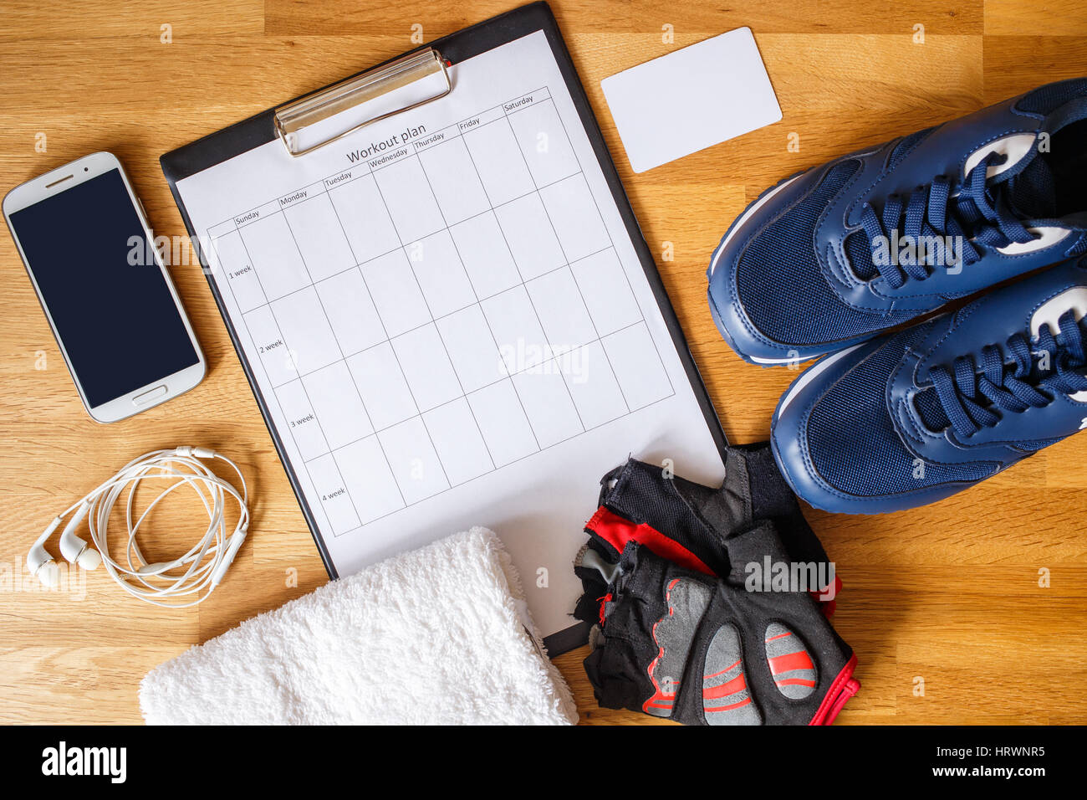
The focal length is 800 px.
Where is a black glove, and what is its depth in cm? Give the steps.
Location: (717, 643)
Edge pixels: (602, 622), (852, 669)
Size in the image = sqrt((852 - 602)^2 + (669 - 622)^2) = 254 px
True size ≈ 12.9 cm
Distance from the camera = focal length * true size / size in the image = 800 * 12.9 / 254 = 40.6 cm
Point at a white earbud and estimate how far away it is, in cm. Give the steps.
Location: (133, 561)
Edge pixels: (26, 561), (248, 505)
Size in the image = sqrt((248 - 26)^2 + (561 - 505)^2) = 229 px
True size ≈ 12.2 cm
Distance from the camera = focal length * true size / size in the image = 800 * 12.2 / 229 = 42.6 cm
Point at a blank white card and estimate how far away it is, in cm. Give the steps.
Location: (691, 98)
Edge pixels: (618, 126), (765, 72)
Size in the image = sqrt((765 - 618)^2 + (126 - 72)^2) = 157 px
True size ≈ 8.5 cm
Distance from the camera = focal length * true size / size in the image = 800 * 8.5 / 157 = 43.3 cm
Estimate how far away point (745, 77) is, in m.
0.430
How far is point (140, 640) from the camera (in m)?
0.426
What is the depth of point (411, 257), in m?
0.430
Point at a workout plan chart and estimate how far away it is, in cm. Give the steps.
Location: (451, 325)
Edge pixels: (347, 137), (569, 625)
Size in the image = sqrt((569 - 347)^2 + (625 - 137)^2) = 536 px
True size ≈ 28.9 cm
Distance from the camera = focal length * true size / size in the image = 800 * 28.9 / 536 = 43.1 cm
